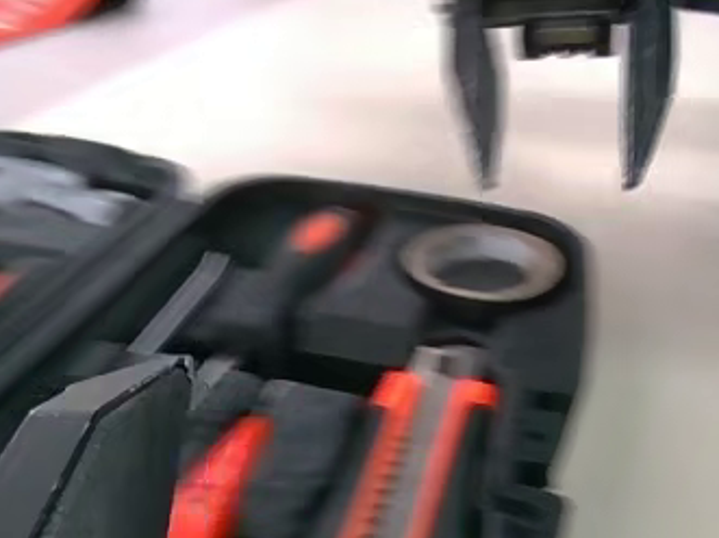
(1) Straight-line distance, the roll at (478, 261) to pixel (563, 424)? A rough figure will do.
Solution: 4 inches
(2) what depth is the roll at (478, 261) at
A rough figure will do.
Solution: 11 inches
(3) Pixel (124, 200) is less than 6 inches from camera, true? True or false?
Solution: false
